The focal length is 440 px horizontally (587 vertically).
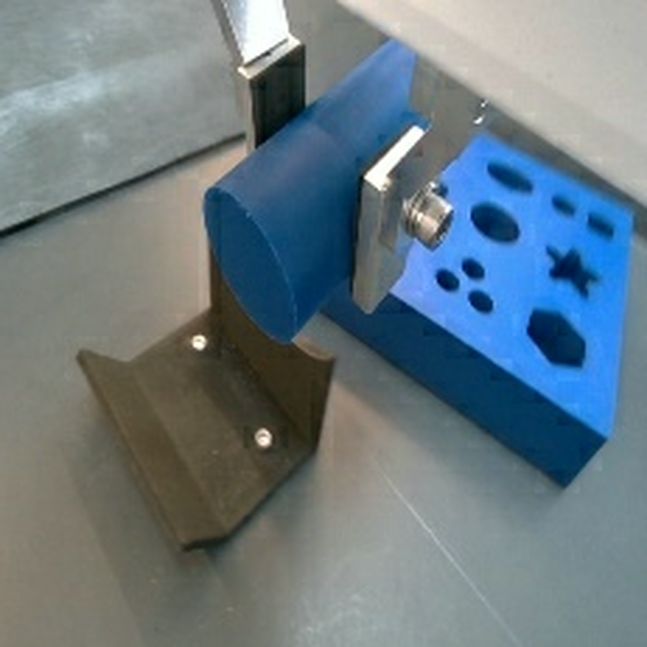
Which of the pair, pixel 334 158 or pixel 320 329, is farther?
pixel 320 329

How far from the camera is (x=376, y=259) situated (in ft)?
0.416

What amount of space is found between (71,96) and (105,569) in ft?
1.024

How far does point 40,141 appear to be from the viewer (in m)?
0.365

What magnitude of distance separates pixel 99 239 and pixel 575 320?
15.19 inches

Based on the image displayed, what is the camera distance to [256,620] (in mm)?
238

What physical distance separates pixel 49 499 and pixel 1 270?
0.549 ft

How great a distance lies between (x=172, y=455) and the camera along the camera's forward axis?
0.872 feet

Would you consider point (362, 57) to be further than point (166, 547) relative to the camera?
Yes

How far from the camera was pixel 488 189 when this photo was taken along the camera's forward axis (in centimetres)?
40.6

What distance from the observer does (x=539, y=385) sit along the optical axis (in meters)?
0.291

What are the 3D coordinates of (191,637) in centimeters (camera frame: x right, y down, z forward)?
(-7.0, 12.5, 22.9)

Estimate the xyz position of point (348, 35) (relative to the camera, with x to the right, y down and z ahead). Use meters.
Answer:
(0.033, -0.287, 0.574)

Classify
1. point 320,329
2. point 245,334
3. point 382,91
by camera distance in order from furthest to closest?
point 320,329, point 245,334, point 382,91

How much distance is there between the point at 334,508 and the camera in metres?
0.279

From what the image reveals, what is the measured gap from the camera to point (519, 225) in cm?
38.2

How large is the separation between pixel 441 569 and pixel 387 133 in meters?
0.212

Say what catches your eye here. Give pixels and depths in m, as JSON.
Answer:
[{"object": "blue board", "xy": [527, 306], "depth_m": 0.329}, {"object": "notched bracket", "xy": [211, 418], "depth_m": 0.289}]
